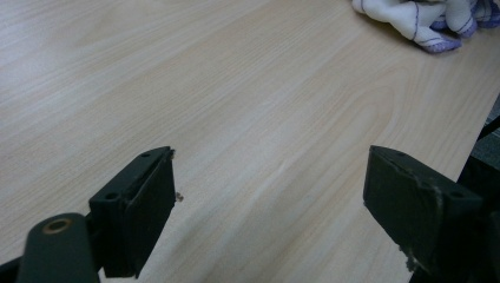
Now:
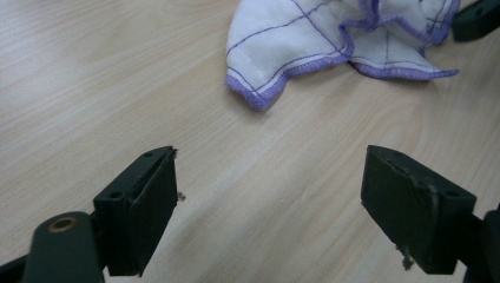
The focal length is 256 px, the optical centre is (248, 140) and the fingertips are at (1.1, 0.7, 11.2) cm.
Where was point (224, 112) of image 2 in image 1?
[208, 94]
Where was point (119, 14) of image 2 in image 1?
[107, 2]
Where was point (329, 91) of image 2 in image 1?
[309, 73]
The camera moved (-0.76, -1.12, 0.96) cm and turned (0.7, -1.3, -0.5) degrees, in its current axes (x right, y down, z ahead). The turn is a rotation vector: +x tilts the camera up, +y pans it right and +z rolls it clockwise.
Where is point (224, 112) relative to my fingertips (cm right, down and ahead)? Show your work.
Match in image 1: (208, 94)
Lens distortion: small
Without the rotation = (208, 94) rotated by (-0.7, 1.3, 0.5) degrees = (214, 97)
Shift in y = 97 − 112 = -15 px
Pixels from centre = 97 − 140 = -43 px
Depth = (focal length × move down − pixels from centre × move ahead) / shift = (256 × (-1.12) − (-43) × 0.96) / (-15) = (-286.72 − (-41.28)) / (-15) = -245.44 / (-15) = 16.4 cm
Right of the camera = (x − centre x) × depth / focal length = (224 − 248) × 16.4 / 256 = -1.5 cm
Down from the camera = (y − centre y) × depth / focal length = (112 − 140) × 16.4 / 256 = -1.8 cm
From the fingertips = (right, down, depth) − fingertips = (-1.5, -1.8, 16.4) − (1.1, 0.7, 11.2) = (-2.6, -2.5, 5.2) cm
Between the fingers? no
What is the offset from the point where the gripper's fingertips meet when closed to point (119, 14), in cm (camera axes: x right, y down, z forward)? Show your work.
Match in image 1: (107, 2)
Lens distortion: small
Without the rotation = (107, 2) rotated by (-0.7, 1.3, 0.5) degrees = (117, 6)
Shift in y = 6 − 14 = -8 px, too small to triangulate
Depth by eye ≈ 20.1 cm
Right of the camera = (x − centre x) × depth / focal length = (119 − 248) × 20.1 / 256 = -10.1 cm
Down from the camera = (y − centre y) × depth / focal length = (14 − 140) × 20.1 / 256 = -9.9 cm
From the fingertips = (right, down, depth) − fingertips = (-10.1, -9.9, 20.1) − (1.1, 0.7, 11.2) = (-11.2, -10.6, 8.9) cm
Between the fingers? no
